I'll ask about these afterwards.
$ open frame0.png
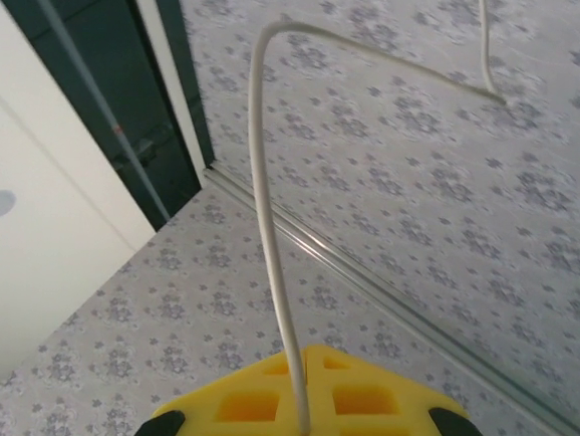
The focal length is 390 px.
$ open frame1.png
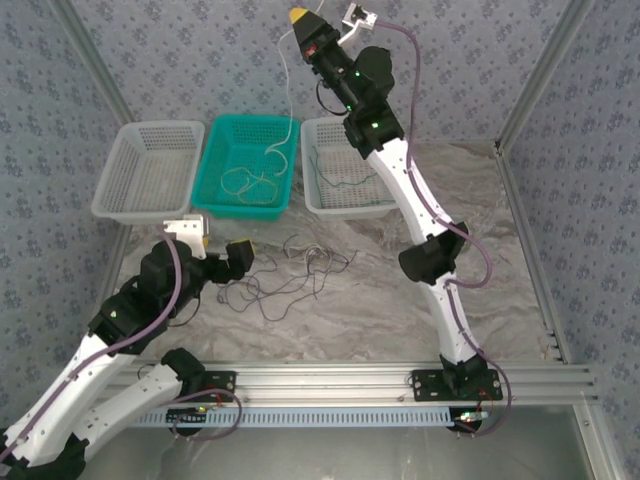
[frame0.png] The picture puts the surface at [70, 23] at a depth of 151 cm.
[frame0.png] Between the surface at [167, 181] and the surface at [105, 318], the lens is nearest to the surface at [105, 318].
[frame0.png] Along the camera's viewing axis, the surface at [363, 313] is 67 cm out.
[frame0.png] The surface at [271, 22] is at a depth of 40 cm.
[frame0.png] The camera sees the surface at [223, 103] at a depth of 59 cm.
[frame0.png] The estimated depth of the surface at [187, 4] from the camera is 47 cm.
